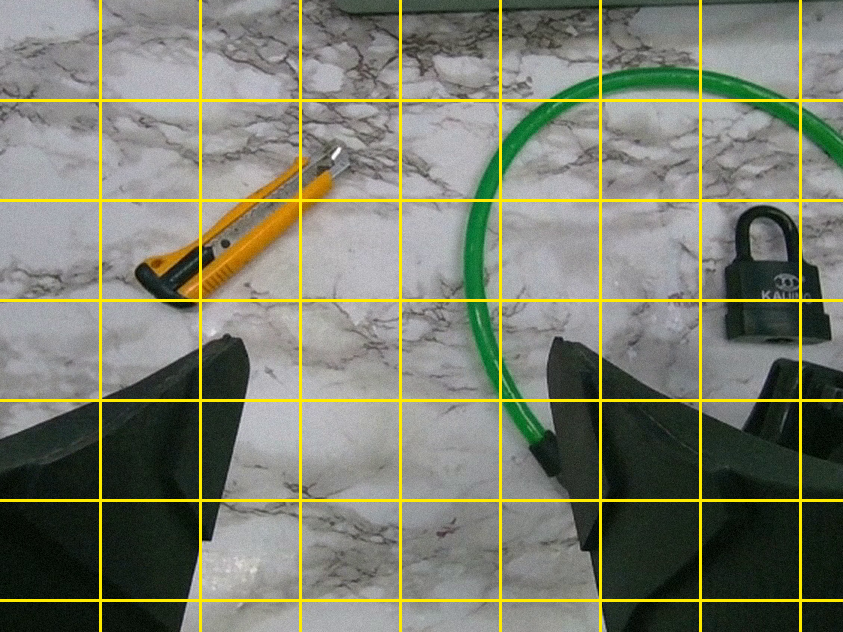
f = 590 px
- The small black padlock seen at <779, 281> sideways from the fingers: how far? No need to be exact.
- 222 millimetres to the right.
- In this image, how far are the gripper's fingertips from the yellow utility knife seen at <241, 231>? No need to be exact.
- 228 millimetres.
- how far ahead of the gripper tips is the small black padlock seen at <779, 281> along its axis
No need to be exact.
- 143 millimetres.
